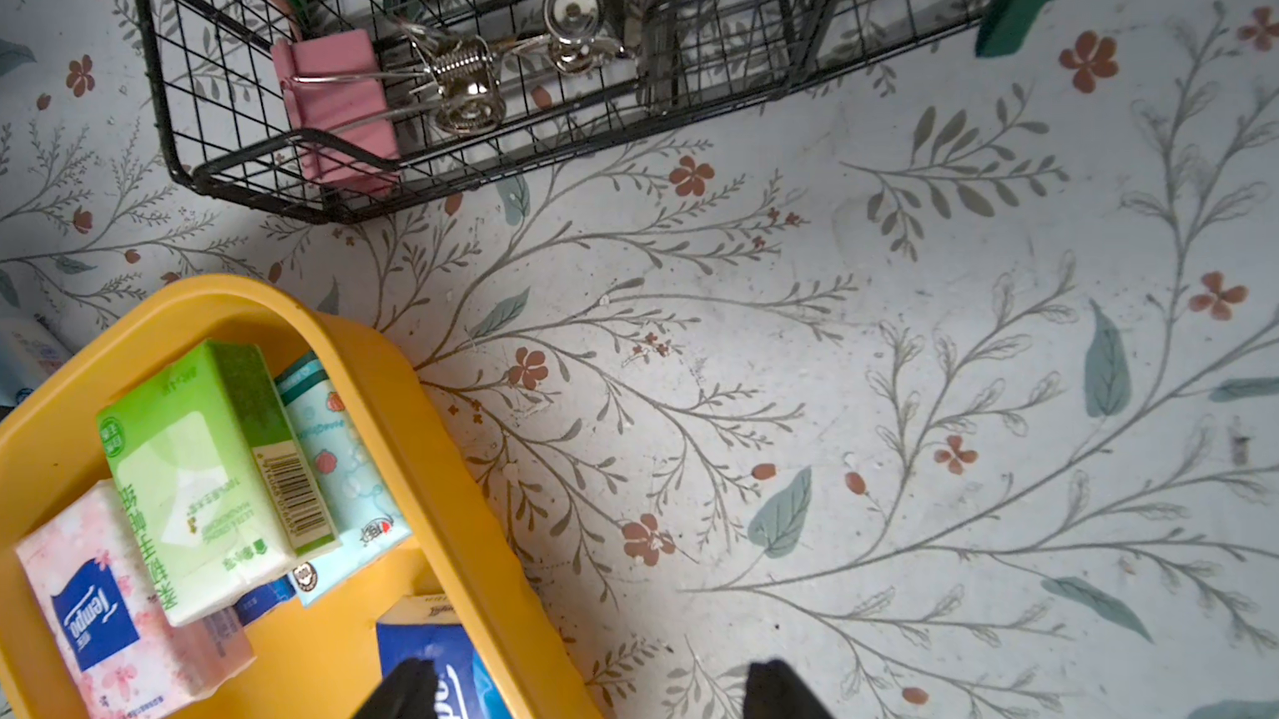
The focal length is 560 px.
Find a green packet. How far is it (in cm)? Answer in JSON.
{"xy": [224, 505], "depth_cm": 18.0}
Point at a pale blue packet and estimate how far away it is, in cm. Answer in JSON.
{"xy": [368, 519], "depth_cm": 20.6}
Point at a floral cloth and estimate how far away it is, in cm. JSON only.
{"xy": [924, 380], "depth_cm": 19.8}
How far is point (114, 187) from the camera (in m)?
0.26
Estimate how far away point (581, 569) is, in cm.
22.4
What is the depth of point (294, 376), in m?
0.21
